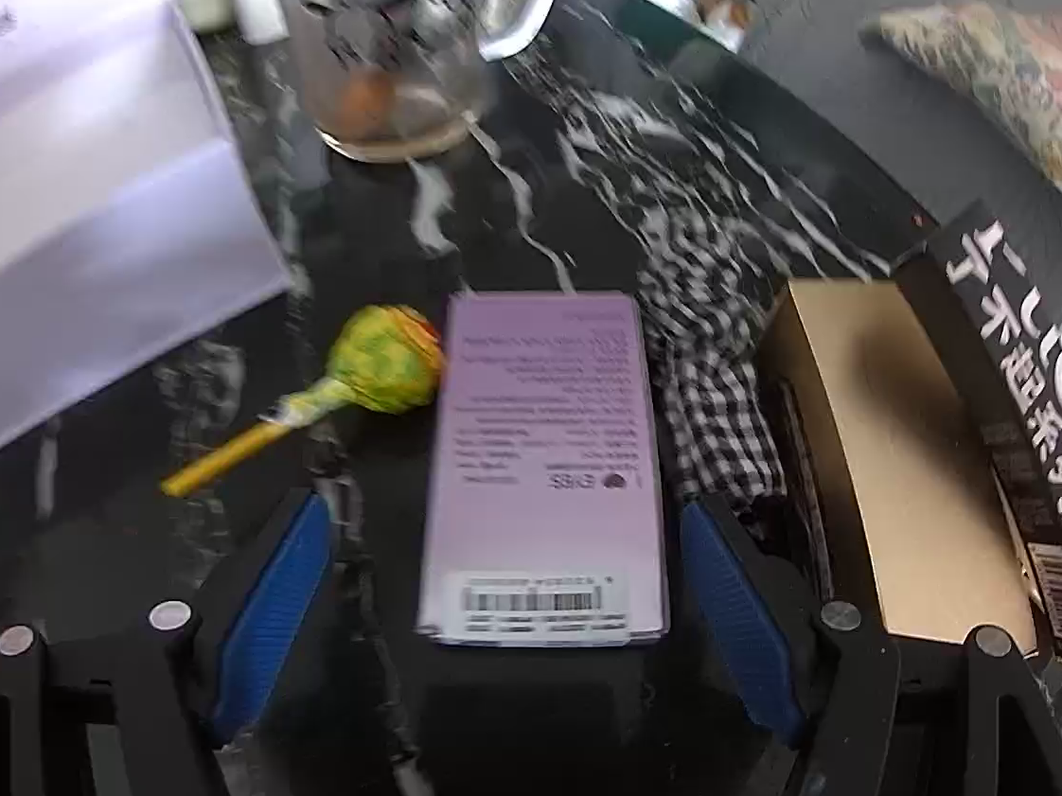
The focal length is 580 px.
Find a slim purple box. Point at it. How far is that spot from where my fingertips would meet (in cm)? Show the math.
Where the fingertips would meet: at (498, 494), depth ≈ 13.1 cm
Slim purple box: at (546, 532), depth ≈ 11.2 cm
Ahead = object depth − fingertip depth = 11.2 − 13.1 = -1.9 cm
Right of the fingertips ≈ 1.0 cm
Down from the fingertips ≈ 0.3 cm
Distance = √(ahead² + right² + down²) = √((-1.9)² + 1.0² + 0.3²) = 2.2 cm
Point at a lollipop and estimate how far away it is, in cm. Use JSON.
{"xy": [383, 362], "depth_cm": 13.7}
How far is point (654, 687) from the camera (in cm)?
10.9
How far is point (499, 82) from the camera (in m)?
0.26
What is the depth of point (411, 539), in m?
0.13
